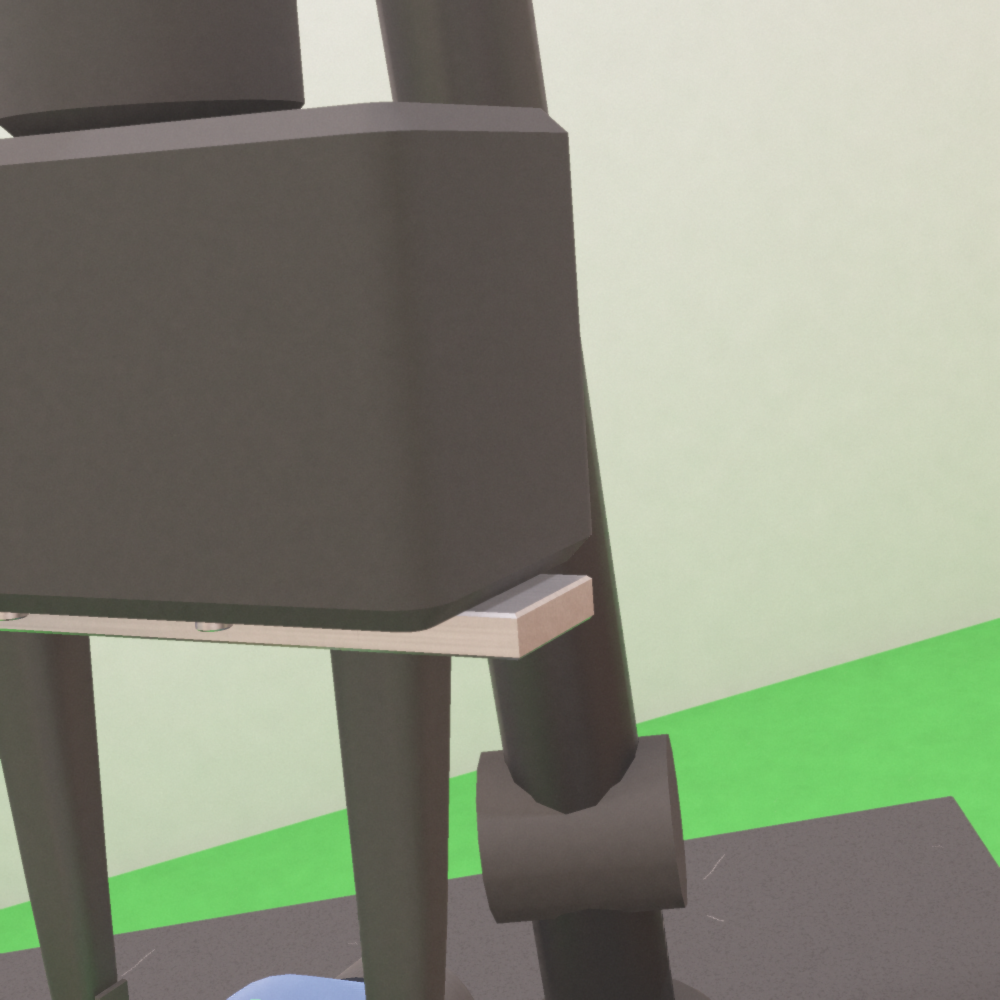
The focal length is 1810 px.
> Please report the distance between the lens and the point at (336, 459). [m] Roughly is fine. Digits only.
0.2
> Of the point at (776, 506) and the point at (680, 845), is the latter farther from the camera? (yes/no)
no
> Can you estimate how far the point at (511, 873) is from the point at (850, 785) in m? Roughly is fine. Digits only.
2.0
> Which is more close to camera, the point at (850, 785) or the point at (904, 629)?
point at (850, 785)
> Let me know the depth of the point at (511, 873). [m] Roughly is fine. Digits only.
0.7
